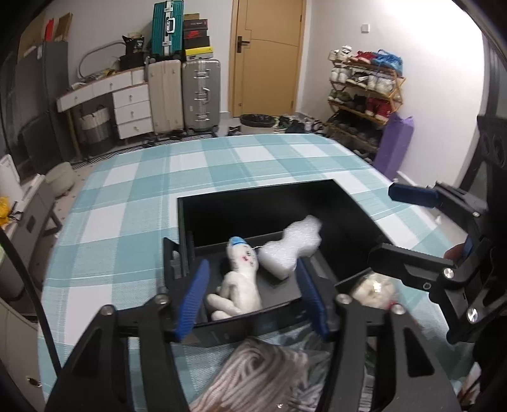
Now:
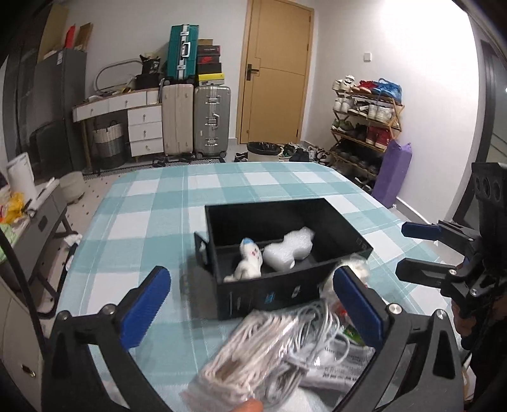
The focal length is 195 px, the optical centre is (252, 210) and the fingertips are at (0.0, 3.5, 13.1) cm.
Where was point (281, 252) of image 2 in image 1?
[281, 254]
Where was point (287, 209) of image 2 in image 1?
[287, 195]
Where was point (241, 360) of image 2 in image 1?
[234, 407]
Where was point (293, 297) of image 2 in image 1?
[298, 317]
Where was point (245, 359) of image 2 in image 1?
[238, 407]
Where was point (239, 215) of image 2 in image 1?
[224, 205]
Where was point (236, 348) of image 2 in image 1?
[227, 391]
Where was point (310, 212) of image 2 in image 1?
[315, 197]
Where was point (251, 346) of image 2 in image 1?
[245, 392]
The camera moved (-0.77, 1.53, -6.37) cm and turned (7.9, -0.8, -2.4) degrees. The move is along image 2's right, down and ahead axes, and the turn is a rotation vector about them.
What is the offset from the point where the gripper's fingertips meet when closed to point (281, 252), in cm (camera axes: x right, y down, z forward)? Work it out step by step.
Same point in image 1: (281, 254)
Lens distortion: small
With the camera's turn undone = (281, 254) rotated by (-7.9, 0.8, 2.4) degrees = (283, 285)
Parallax in y = 285 − 252 = 33 px
Pixels from centre = 285 − 210 = 75 px
Depth = (focal length × move down − pixels from centre × move ahead) ÷ parallax = (195 × 1.53 − 75 × (-6.37)) ÷ 33 = (298.35 − (-477.75)) ÷ 33 = 776.1 ÷ 33 = 23.5 cm
Right of the camera ≈ 3.6 cm
Down from the camera ≈ 5.2 cm
From the fingertips = (right, down, depth) − fingertips = (3.6, 5.2, 23.5) − (0.0, 3.5, 13.1) = (3.6, 1.7, 10.4) cm
If I closed now, would that point be between the fingertips? no
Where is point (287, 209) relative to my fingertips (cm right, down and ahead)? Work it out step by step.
Same point in image 1: (287, 195)
Lens distortion: small
With the camera's turn undone = (287, 195) rotated by (-7.9, 0.8, 2.4) degrees = (290, 223)
Parallax in y = 223 − 209 = 14 px
Pixels from centre = 223 − 210 = 13 px
Depth = (focal length × move down − pixels from centre × move ahead) ÷ parallax = (195 × 1.53 − 13 × (-6.37)) ÷ 14 = (298.35 − (-82.81)) ÷ 14 = 381.16 ÷ 14 = 27.2 cm
Right of the camera = (x − centre x) × depth ÷ focal length = (287 − 252) × 27.2 ÷ 195 = 4.9 cm
Down from the camera = (y − centre y) × depth ÷ focal length = (209 − 210) × 27.2 ÷ 195 = -0.1 cm
From the fingertips = (right, down, depth) − fingertips = (4.9, -0.1, 27.2) − (0.0, 3.5, 13.1) = (4.9, -3.6, 14.1) cm
If I closed now, would that point be between the fingertips? no
